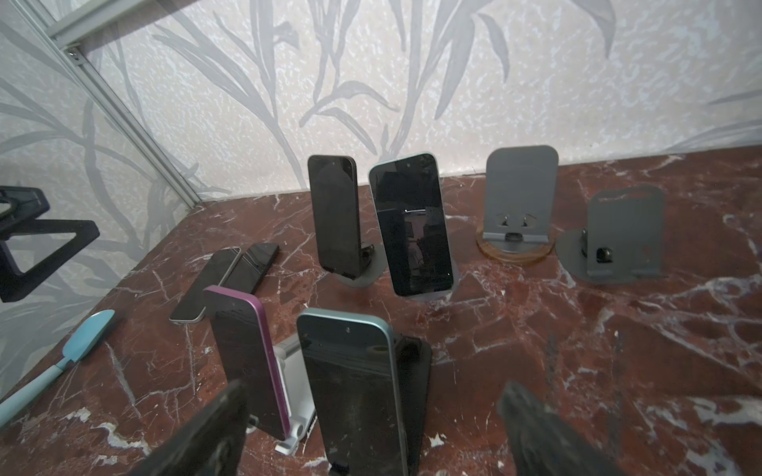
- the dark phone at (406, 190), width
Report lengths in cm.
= 7
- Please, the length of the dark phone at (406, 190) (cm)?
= 14
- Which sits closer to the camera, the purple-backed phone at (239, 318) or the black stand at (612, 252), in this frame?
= purple-backed phone
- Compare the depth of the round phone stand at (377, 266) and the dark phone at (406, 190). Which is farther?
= round phone stand
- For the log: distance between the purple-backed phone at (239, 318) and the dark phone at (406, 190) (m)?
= 0.19
